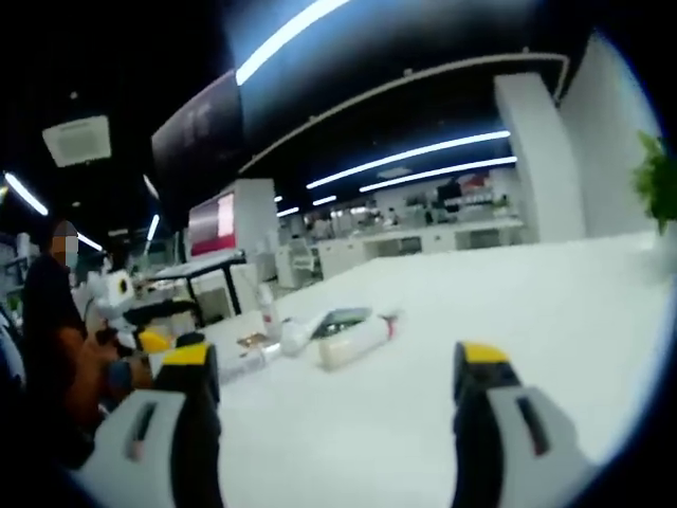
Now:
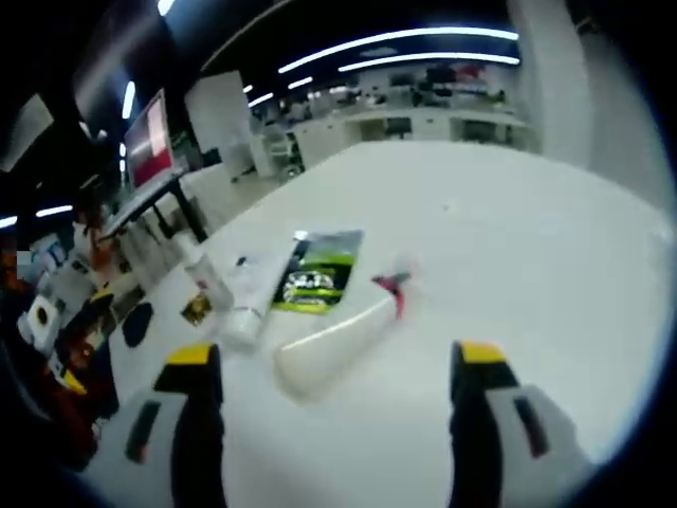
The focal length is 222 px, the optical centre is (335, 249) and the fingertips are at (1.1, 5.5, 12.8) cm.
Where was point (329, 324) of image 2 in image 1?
[353, 330]
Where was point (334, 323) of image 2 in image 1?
[356, 330]
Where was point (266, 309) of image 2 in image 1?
[308, 337]
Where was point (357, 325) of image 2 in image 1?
[365, 332]
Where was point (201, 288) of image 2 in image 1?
[265, 321]
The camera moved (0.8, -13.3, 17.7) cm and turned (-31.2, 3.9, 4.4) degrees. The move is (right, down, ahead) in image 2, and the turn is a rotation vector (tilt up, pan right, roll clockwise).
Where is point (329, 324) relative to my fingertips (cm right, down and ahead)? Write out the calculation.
Match in image 1: (353, 330)
Lens distortion: small
Without the rotation = (353, 330) rotated by (31.2, -3.9, -4.4) degrees = (338, 204)
Parallax in y = 204 - 324 = -120 px
Pixels from centre = 204 - 249 = -45 px
Depth = (focal length × move down - pixels from centre × move ahead) / parallax = (222 × (-13.3) - (-45) × 17.7) / (-120) = (-2952.6 - (-796.5)) / (-120) = -2156.1 / (-120) = 18.0 cm
Right of the camera ≈ -0.5 cm
Down from the camera ≈ 6.3 cm
From the fingertips = (right, down, depth) - fingertips = (-0.5, 6.3, 18.0) - (1.1, 5.5, 12.8) = (-1.6, 0.8, 5.2) cm
Between the fingers? no
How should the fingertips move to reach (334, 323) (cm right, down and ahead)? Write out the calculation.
Match in image 1: (356, 330)
Lens distortion: small
Without the rotation = (356, 330) rotated by (31.2, -3.9, -4.4) degrees = (341, 204)
Parallax in y = 204 - 323 = -119 px
Pixels from centre = 204 - 249 = -45 px
Depth = (focal length × move down - pixels from centre × move ahead) / parallax = (222 × (-13.3) - (-45) × 17.7) / (-119) = (-2952.6 - (-796.5)) / (-119) = -2156.1 / (-119) = 18.1 cm
Right of the camera ≈ -0.1 cm
Down from the camera ≈ 6.2 cm
From the fingertips = (right, down, depth) - fingertips = (-0.1, 6.2, 18.1) - (1.1, 5.5, 12.8) = (-1.2, 0.7, 5.3) cm
Between the fingers? no
